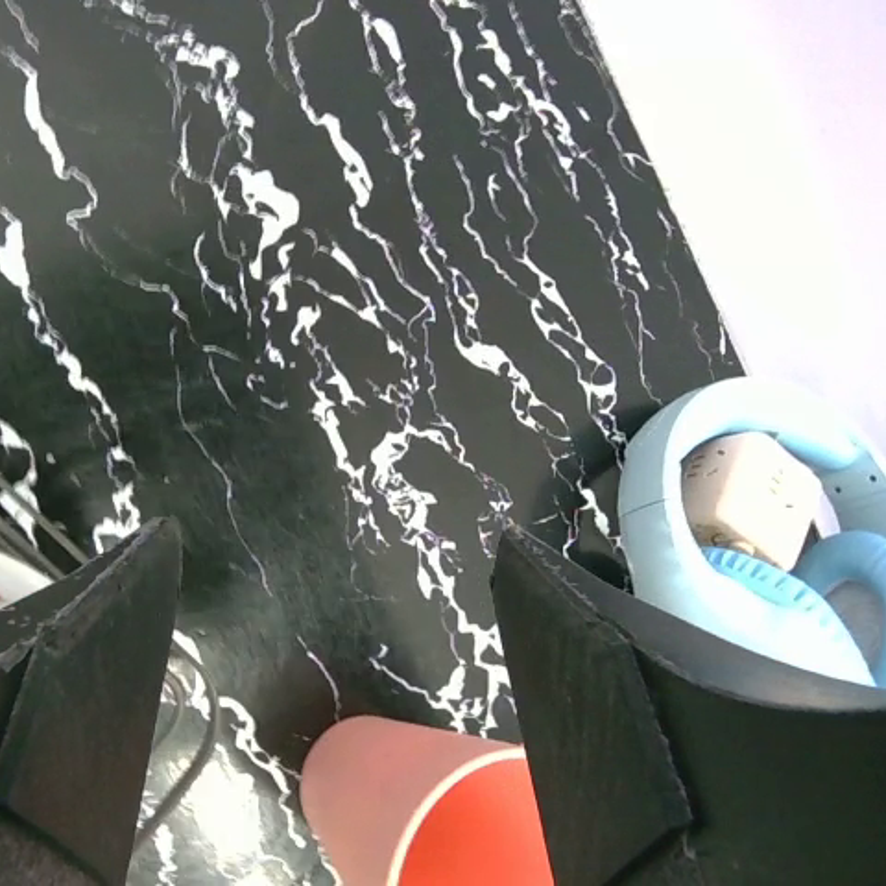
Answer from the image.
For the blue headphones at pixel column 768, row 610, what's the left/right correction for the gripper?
About 20.0 centimeters right.
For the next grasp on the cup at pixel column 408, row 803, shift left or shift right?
The cup at pixel column 408, row 803? right.
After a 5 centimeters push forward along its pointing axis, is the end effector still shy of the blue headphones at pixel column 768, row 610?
yes
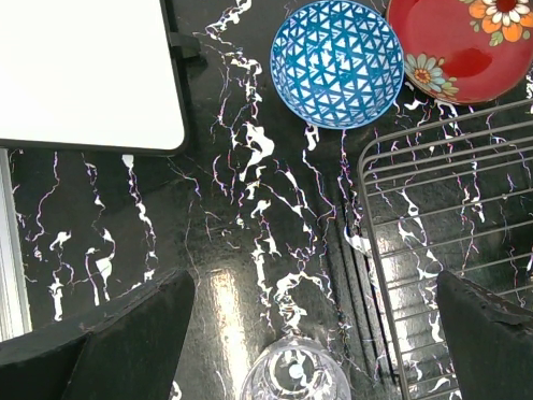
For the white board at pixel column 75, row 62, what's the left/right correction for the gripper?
About 18.4 centimeters left.
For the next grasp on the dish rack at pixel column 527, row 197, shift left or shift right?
The dish rack at pixel column 527, row 197? right.
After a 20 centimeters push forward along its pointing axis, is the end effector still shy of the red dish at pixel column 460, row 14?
yes
